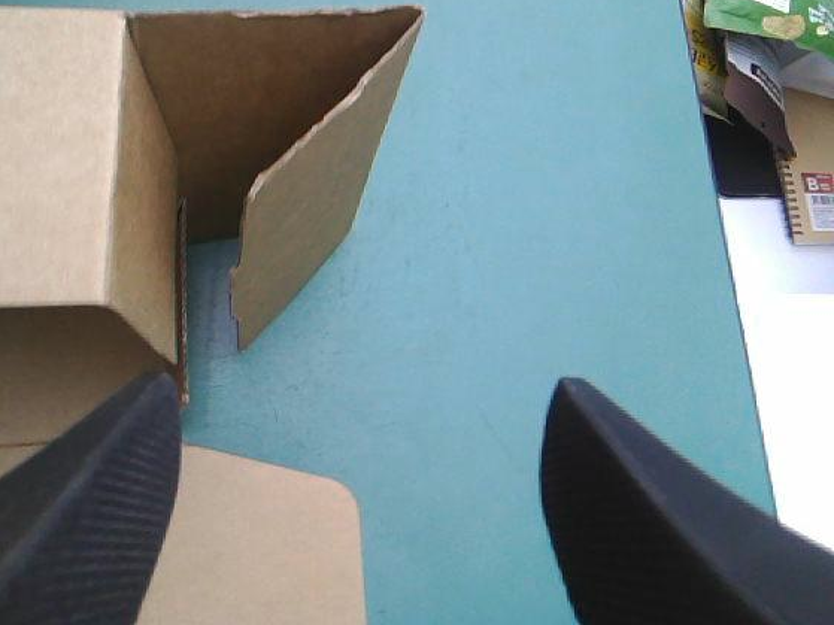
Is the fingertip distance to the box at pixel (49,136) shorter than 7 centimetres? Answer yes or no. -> No.
